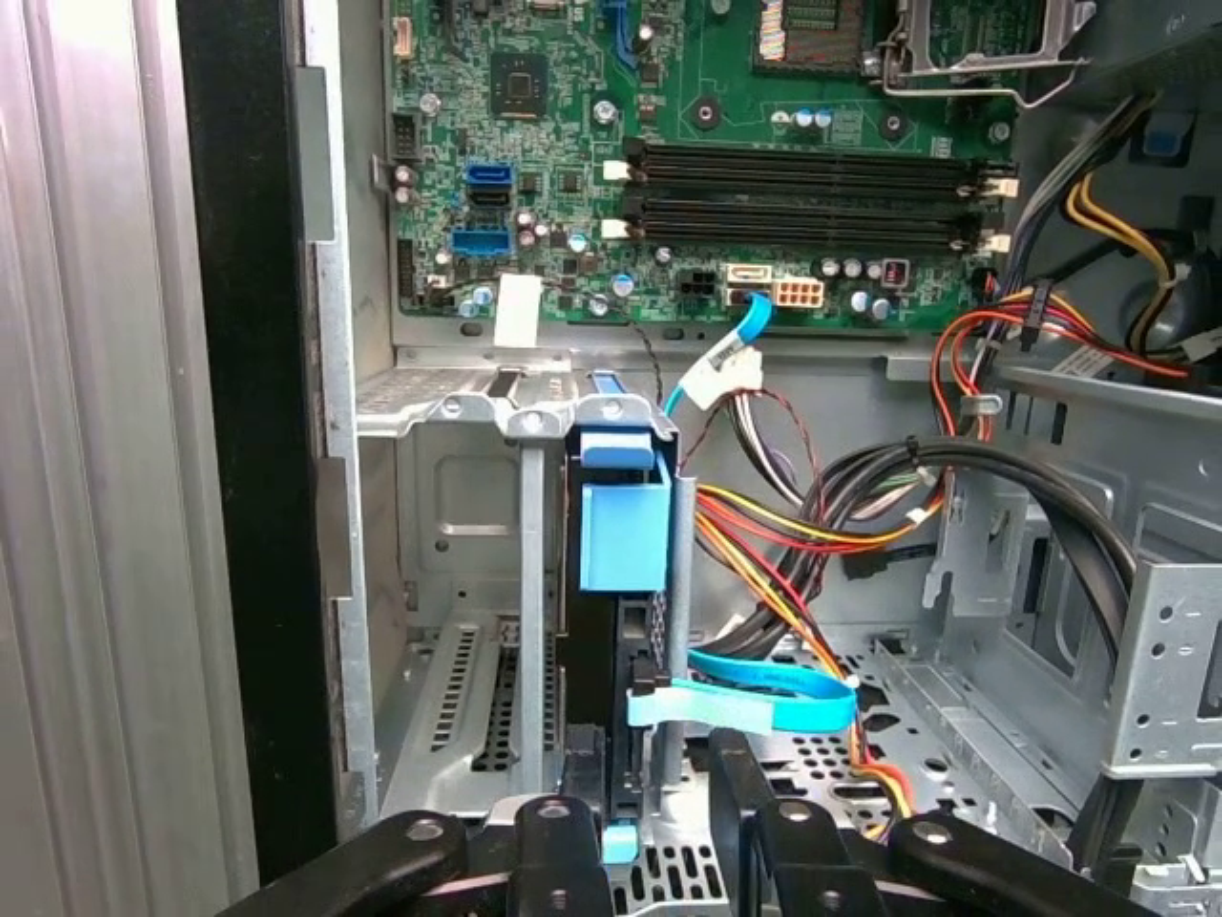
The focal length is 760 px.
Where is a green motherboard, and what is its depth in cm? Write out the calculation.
Pixel: (617, 151)
Edges: (392, 166), (1009, 166)
Size in pixels = 1009 - 392 = 617 px
Actual size ≈ 23.7 cm
Distance = focal length * actual size / size in pixels = 760 * 23.7 / 617 = 29.2 cm
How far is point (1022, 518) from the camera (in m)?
0.29
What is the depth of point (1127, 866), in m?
0.20
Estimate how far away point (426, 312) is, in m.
0.30
